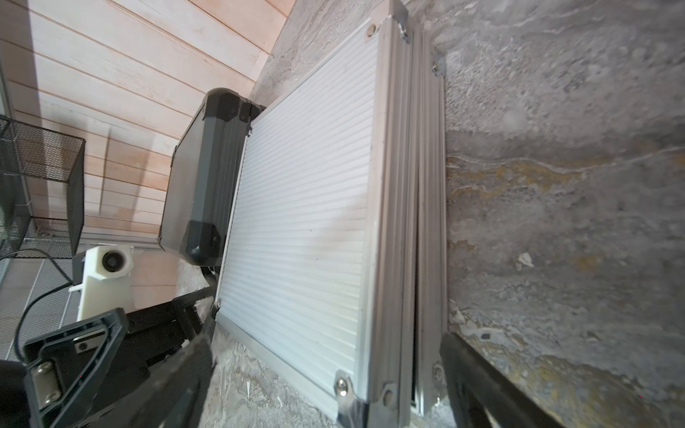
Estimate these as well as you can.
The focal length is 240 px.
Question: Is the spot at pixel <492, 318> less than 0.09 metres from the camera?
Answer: Nope.

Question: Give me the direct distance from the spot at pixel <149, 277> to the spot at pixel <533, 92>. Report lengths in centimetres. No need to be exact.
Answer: 101 centimetres.

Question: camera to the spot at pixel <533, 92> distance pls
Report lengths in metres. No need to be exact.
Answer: 0.13 metres.

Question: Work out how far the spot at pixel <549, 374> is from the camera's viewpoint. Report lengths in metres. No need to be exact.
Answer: 0.11 metres.

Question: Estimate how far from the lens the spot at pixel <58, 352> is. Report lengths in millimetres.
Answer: 174 millimetres.

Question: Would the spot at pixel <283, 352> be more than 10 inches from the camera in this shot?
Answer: Nope.

